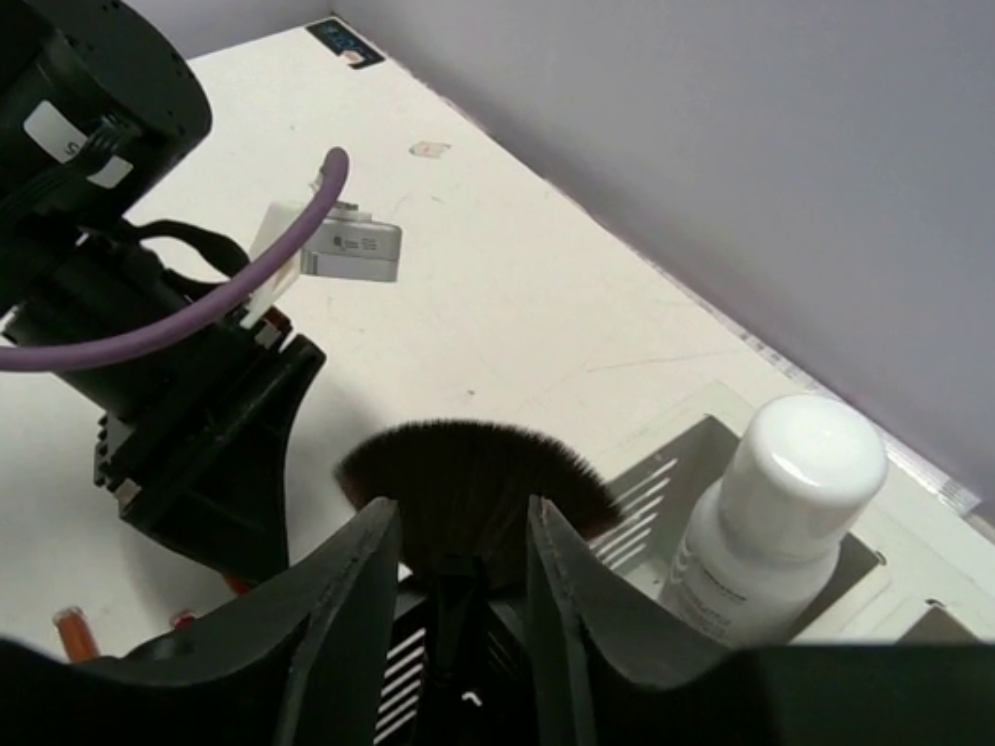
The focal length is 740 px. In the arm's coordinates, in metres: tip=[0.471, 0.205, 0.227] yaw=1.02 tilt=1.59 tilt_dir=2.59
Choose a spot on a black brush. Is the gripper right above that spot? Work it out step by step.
Black brush: pixel (464, 480)
Where the gripper would land: (464, 652)
Gap right in the image ≈ -0.002 m
Gap up in the image ≈ 0.035 m
Image right, in the arm's axes = (cos(yaw), sin(yaw)) = (cos(1.02), sin(1.02)) = (0.523, 0.852)
Image up, in the arm's axes = (-sin(yaw), cos(yaw)) = (-0.852, 0.523)
Move = gap right × image right + gap up × image up = -0.002 × (0.523, 0.852) + 0.035 × (-0.852, 0.523) = (-0.031, 0.017) m
New position = tip + move = (0.471, 0.205) + (-0.031, 0.017) = (0.440, 0.222) m
Length of the move = √((-0.031)² + 0.017²) = 0.035 m
Lined up (within 0.02 m)? 0.035 ≥ 0.02, so no
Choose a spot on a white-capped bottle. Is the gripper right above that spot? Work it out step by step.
White-capped bottle: pixel (761, 545)
Where the gripper would land: (464, 652)
Gap right in the image ≈ 0.081 m
Gap up in the image ≈ 0.025 m
Image right, in the arm's axes = (cos(yaw), sin(yaw)) = (cos(1.02), sin(1.02)) = (0.523, 0.852)
Image up, in the arm's axes = (-sin(yaw), cos(yaw)) = (-0.852, 0.523)
Move = gap right × image right + gap up × image up = 0.081 × (0.523, 0.852) + 0.025 × (-0.852, 0.523) = (0.021, 0.082) m
New position = tip + move = (0.471, 0.205) + (0.021, 0.082) = (0.492, 0.287) m
Length of the move = √(0.021² + 0.082²) = 0.085 m
Lined up (within 0.02 m)? 0.085 ≥ 0.02, so no
